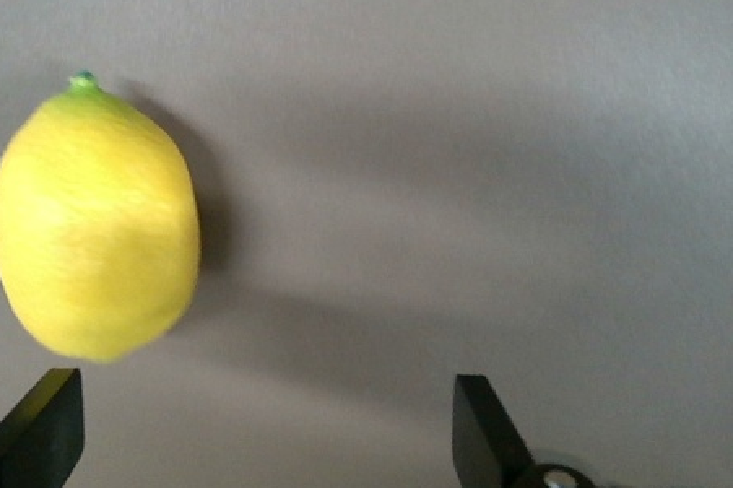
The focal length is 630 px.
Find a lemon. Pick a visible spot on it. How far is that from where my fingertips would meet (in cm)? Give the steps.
Where the fingertips would meet: at (269, 405), depth: about 16.4 cm
Lemon: at (96, 220), depth: about 18.3 cm
Ahead = object depth - fingertip depth = 18.3 - 16.4 = 1.9 cm
Right of the fingertips: about -5.2 cm
Down from the fingertips: about -4.7 cm
Straight-line distance = sqrt(ahead^2 + right^2 + down^2) = sqrt(1.9^2 + (-5.2)^2 + (-4.7)^2) = 7.3 cm
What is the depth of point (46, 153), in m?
0.182
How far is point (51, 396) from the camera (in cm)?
13.2
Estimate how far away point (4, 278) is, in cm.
19.3
